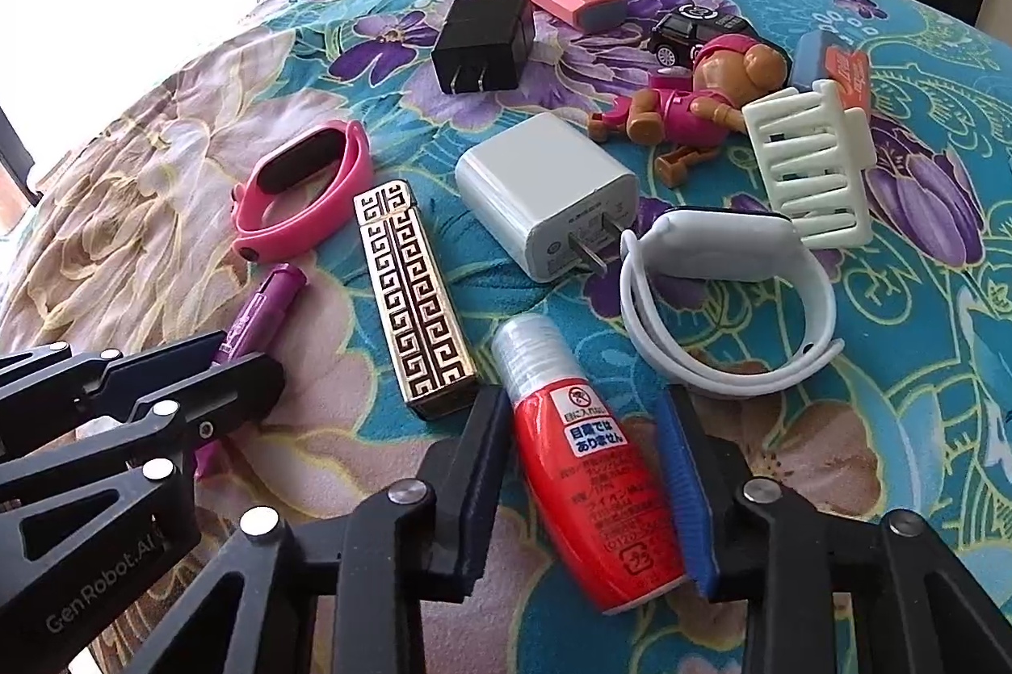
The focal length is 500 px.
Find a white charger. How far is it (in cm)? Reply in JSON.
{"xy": [548, 198], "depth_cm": 13.5}
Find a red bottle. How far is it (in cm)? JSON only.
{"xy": [604, 483], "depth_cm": 9.2}
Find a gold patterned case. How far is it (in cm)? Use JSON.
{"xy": [413, 303], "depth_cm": 12.9}
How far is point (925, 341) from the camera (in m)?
0.129
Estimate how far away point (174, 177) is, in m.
0.190
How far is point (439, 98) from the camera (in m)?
0.215
